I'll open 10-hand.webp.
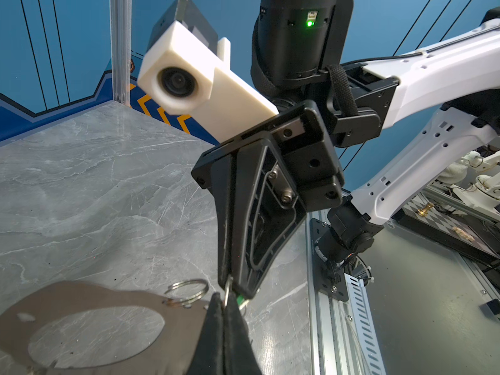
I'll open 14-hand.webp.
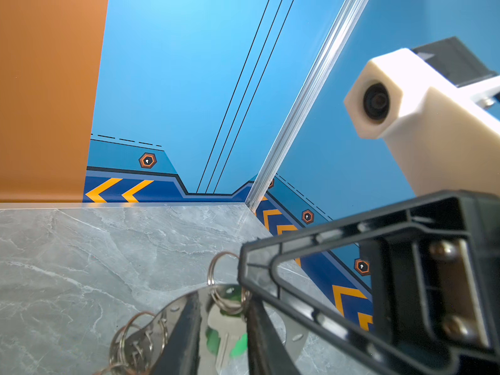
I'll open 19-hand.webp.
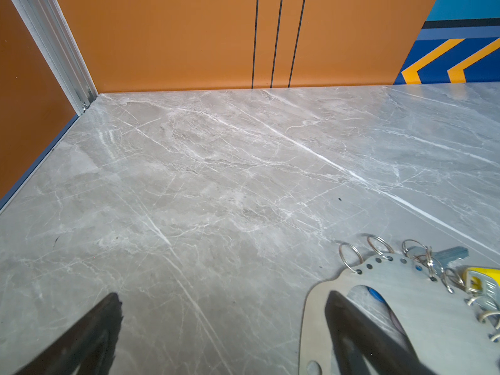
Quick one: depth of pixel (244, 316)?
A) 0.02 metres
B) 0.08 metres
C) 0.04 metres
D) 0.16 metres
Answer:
D)
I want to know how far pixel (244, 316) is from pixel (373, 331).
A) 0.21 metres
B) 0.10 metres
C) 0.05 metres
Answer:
B)
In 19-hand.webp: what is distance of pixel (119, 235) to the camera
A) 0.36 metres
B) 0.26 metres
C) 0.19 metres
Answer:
C)
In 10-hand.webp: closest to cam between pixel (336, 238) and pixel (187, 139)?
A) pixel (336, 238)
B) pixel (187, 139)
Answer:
A)
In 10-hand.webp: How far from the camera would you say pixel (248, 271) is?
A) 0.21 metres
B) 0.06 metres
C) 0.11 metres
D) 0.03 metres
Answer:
C)
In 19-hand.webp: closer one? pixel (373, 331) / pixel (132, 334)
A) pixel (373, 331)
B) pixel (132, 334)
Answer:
A)
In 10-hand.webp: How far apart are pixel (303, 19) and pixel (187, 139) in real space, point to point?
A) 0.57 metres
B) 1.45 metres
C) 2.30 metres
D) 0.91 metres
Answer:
A)
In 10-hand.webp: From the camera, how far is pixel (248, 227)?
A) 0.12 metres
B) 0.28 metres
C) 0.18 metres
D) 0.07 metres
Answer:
A)
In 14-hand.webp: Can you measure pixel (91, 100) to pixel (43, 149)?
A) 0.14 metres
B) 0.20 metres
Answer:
A)
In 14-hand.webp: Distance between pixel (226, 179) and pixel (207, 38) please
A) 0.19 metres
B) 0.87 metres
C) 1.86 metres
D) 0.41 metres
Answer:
D)
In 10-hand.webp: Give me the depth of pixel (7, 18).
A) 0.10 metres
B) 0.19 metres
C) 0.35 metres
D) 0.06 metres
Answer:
C)
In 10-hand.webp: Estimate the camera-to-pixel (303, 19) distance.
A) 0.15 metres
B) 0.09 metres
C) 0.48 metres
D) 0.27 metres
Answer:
A)
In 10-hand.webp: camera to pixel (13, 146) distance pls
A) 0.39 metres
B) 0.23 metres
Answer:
A)
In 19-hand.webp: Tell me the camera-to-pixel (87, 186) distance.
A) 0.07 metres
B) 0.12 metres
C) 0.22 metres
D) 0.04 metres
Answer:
C)
